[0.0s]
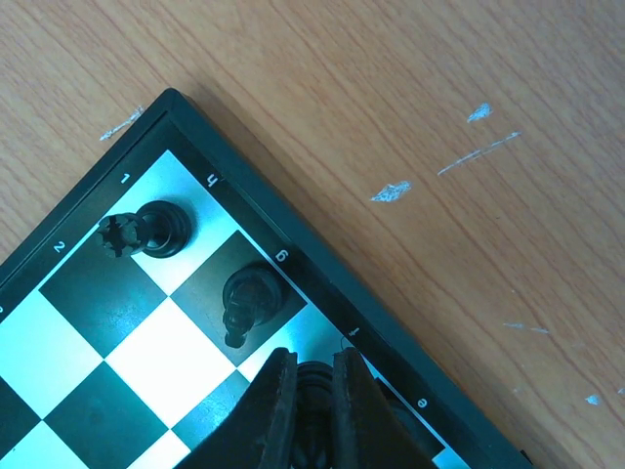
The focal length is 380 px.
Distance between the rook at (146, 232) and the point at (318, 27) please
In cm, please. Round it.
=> About 9 cm.
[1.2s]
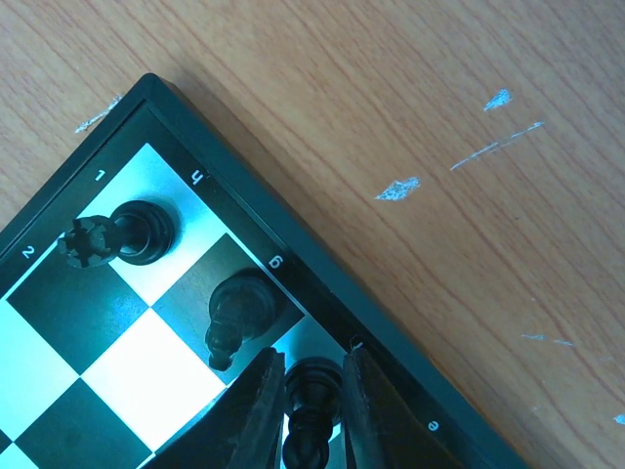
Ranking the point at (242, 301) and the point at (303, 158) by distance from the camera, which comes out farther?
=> The point at (303, 158).
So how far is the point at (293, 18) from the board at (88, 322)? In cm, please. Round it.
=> About 11 cm.
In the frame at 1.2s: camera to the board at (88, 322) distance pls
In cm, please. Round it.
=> About 11 cm.
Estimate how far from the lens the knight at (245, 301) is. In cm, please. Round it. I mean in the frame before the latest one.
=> About 9 cm.
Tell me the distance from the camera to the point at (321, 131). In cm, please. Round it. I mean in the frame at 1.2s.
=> About 12 cm.
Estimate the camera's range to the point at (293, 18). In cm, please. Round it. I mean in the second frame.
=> About 11 cm.
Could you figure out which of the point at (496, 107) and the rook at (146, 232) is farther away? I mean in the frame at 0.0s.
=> The point at (496, 107).
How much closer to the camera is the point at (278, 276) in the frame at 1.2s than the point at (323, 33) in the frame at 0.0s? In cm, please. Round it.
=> 2 cm.
